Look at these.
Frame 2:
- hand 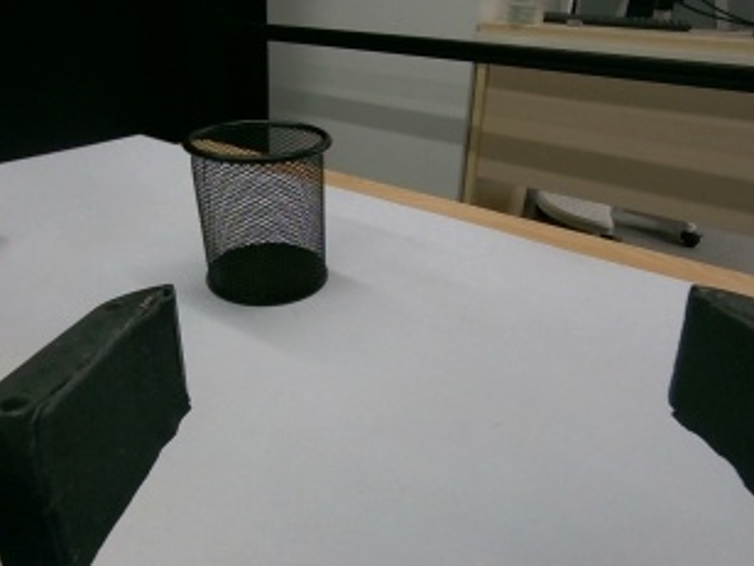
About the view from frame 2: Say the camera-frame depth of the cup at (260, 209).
30.7 cm.
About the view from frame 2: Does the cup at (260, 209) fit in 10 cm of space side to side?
Yep.
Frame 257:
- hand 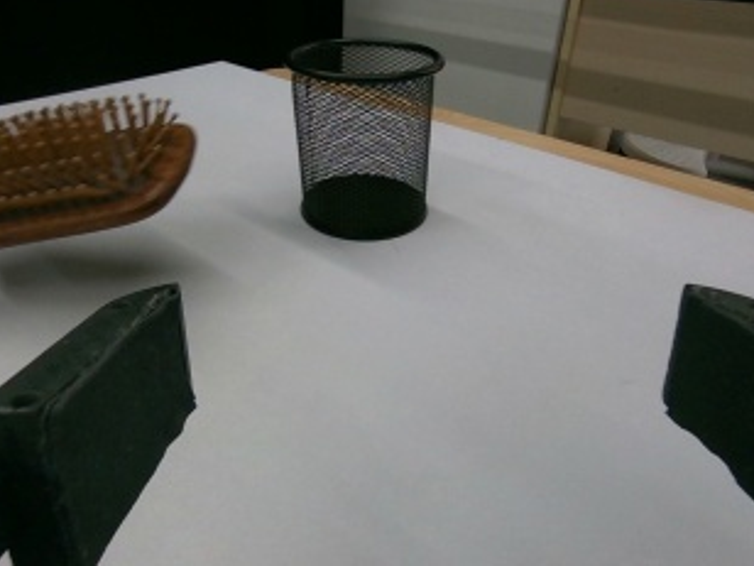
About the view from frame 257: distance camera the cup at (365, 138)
That's 28.4 cm.
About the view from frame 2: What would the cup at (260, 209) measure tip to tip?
I'd say 12.5 cm.
